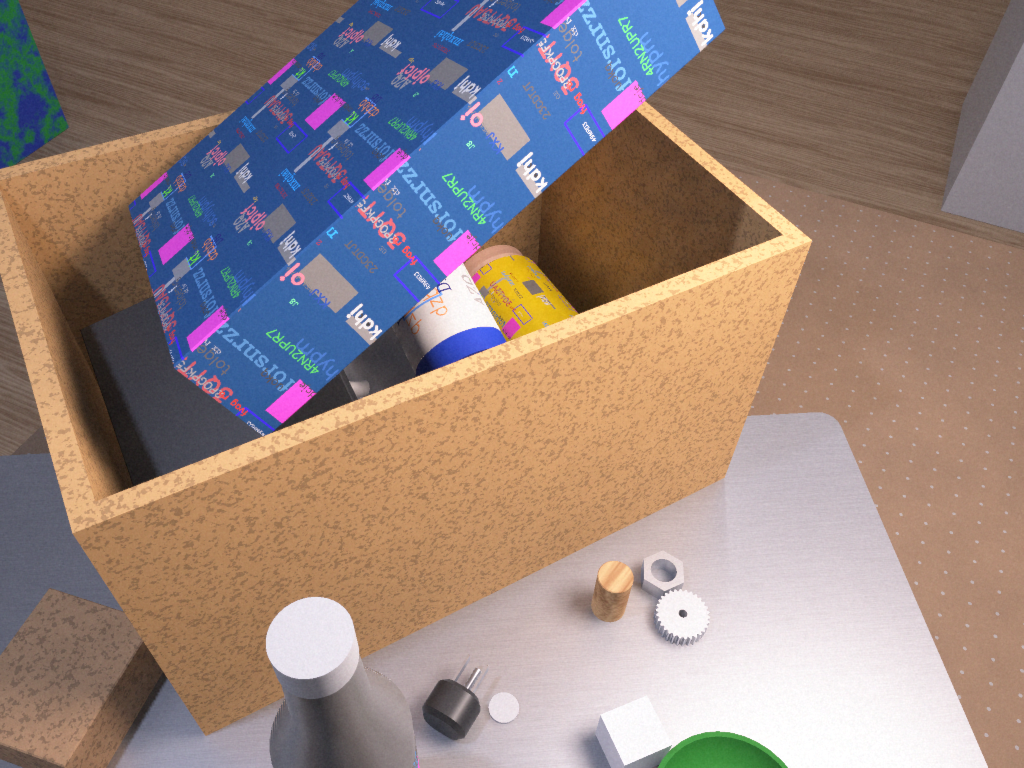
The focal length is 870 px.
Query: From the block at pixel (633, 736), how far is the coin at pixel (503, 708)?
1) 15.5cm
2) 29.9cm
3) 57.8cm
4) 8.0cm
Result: 4
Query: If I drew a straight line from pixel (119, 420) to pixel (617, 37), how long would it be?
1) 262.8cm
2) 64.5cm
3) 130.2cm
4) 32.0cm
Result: 4
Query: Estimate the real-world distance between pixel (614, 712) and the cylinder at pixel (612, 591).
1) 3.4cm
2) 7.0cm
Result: 2
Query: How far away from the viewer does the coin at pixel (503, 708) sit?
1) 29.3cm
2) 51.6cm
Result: 2
